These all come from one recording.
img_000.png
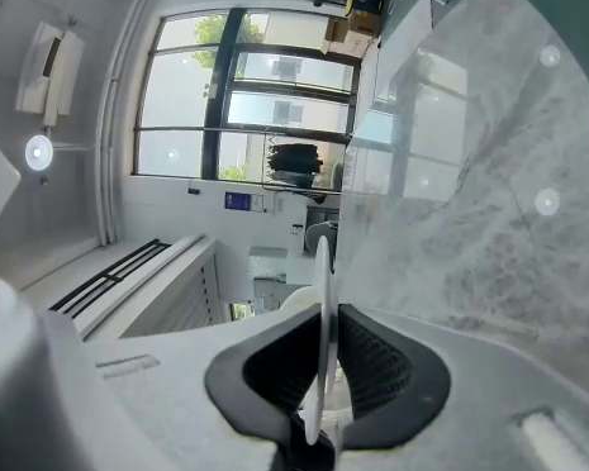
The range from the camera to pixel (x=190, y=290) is 319 cm.
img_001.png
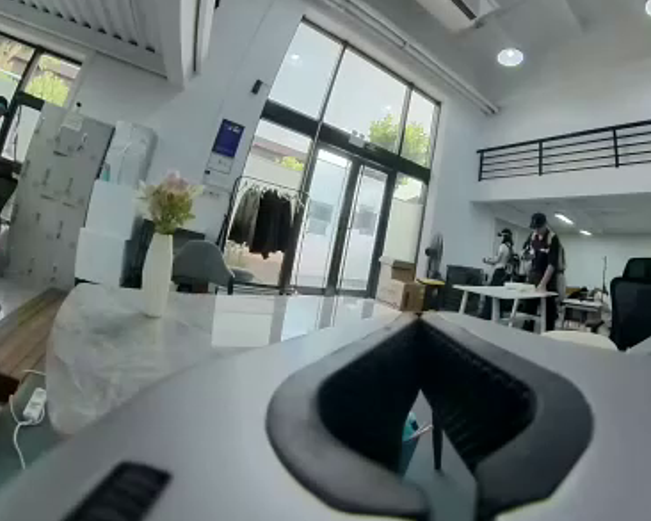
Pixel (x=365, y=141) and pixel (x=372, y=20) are 218 cm apart.
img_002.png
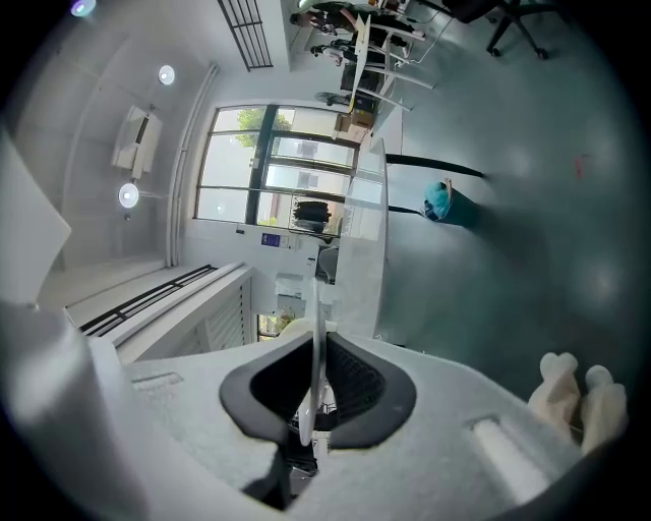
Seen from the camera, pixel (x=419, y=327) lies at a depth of 107 cm.
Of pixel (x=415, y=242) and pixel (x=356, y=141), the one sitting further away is pixel (x=356, y=141).
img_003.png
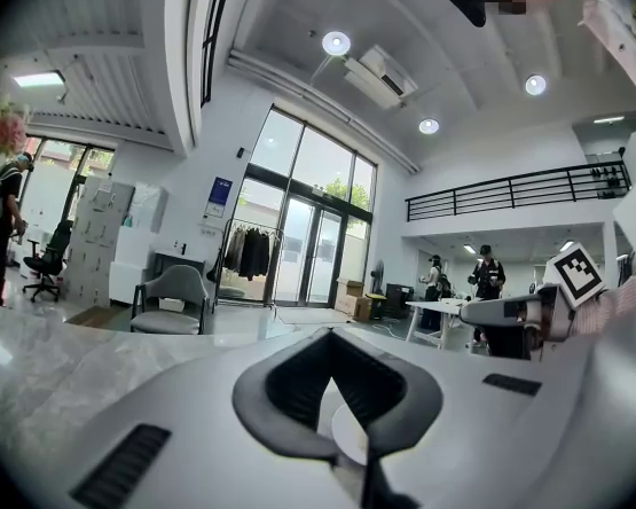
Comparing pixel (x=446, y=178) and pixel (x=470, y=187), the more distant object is pixel (x=446, y=178).
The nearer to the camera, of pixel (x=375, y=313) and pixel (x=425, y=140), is pixel (x=375, y=313).
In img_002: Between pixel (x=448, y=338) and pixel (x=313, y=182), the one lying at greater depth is pixel (x=313, y=182).
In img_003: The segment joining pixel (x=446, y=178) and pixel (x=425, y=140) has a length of 169 cm.
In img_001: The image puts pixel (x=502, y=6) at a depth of 280 cm.
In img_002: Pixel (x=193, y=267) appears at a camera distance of 365 cm.
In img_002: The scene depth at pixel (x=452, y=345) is 72 cm.
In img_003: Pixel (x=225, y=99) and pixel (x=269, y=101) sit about 98 cm from each other.
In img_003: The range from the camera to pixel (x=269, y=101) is 301 cm.
